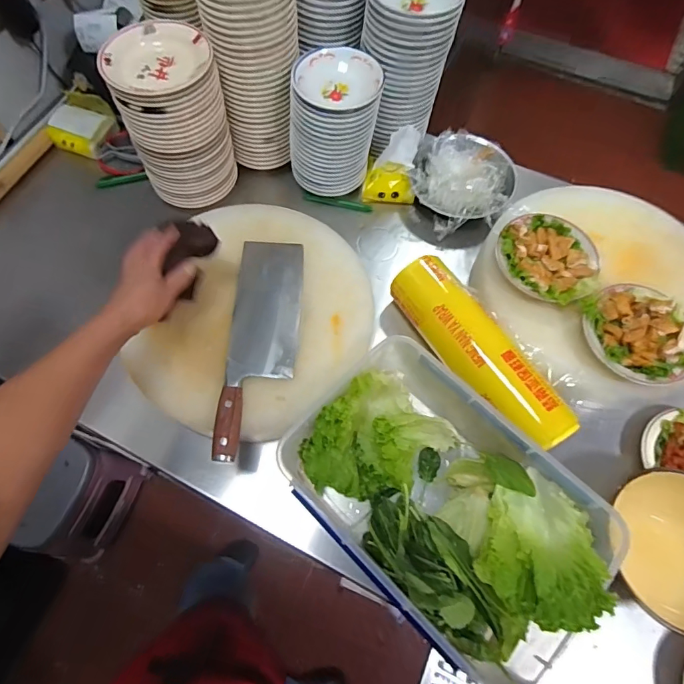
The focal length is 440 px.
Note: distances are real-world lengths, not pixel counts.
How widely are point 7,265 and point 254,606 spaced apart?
951 mm

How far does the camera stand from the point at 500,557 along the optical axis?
0.499m

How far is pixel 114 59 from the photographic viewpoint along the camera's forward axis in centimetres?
56.1

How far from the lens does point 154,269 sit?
1.659 ft

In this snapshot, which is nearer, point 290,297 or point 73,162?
point 290,297

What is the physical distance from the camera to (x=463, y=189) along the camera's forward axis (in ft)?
2.381

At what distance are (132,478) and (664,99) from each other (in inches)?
90.20

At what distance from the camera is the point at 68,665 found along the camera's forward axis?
0.964 metres

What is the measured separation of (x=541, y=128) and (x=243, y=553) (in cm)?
183.0

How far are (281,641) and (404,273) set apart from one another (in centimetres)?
98.5

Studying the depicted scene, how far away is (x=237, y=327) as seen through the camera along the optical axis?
61.2cm

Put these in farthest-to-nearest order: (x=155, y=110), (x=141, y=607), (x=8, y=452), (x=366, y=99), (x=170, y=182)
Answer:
(x=141, y=607), (x=170, y=182), (x=366, y=99), (x=155, y=110), (x=8, y=452)

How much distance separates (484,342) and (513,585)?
0.286 metres

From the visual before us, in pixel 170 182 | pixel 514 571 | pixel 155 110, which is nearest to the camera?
pixel 514 571

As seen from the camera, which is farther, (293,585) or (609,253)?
(293,585)

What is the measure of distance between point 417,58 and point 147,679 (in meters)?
0.827

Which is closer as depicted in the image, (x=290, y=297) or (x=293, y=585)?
(x=290, y=297)

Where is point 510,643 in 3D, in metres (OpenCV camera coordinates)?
(0.176, 0.319, 0.484)

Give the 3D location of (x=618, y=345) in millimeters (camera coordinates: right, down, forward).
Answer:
(361, 5, 607)

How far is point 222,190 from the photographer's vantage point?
0.771 metres

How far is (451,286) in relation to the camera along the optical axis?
639 millimetres

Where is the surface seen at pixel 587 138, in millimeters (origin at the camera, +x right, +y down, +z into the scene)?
(928, -773, 1740)

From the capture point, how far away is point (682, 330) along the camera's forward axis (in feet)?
2.001
